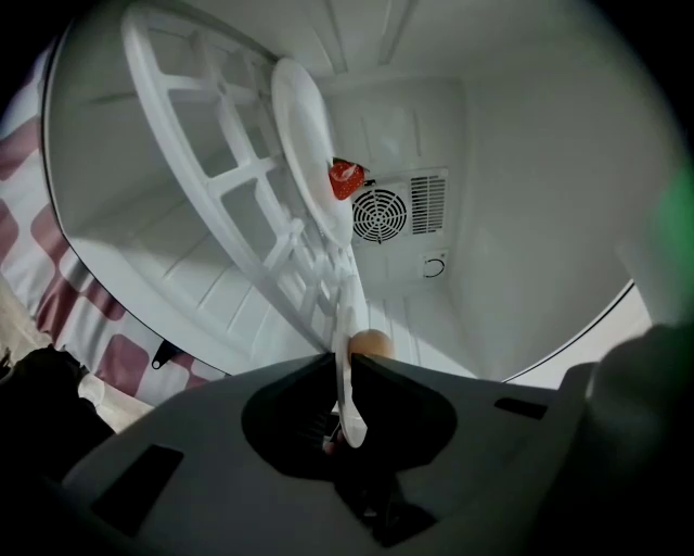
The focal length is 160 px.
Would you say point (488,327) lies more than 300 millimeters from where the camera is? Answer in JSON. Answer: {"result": false}
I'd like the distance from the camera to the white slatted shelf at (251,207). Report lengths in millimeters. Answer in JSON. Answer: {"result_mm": 225}
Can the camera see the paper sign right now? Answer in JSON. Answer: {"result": false}
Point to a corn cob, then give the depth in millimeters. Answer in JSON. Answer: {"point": null, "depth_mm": null}
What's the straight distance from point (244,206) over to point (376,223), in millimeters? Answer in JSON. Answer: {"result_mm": 206}
